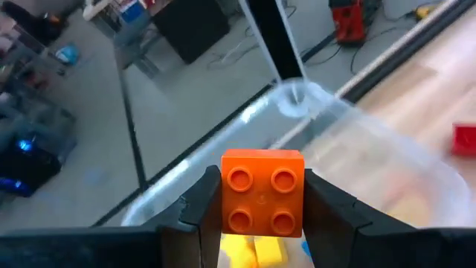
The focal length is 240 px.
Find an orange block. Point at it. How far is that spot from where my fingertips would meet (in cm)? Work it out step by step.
Where the fingertips would meet: pixel (262, 178), depth ~ 11.0 cm
Orange block: pixel (262, 201), depth ~ 9.2 cm
Ahead = object depth - fingertip depth = 9.2 - 11.0 = -1.8 cm
Right of the fingertips ~ -0.2 cm
Down from the fingertips ~ 0.6 cm
Distance = sqrt(ahead**2 + right**2 + down**2) = sqrt((-1.8)**2 + (-0.2)**2 + 0.6**2) = 1.9 cm
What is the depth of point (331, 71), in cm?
153.2
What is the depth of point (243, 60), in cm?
207.2
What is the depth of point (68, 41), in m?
3.90
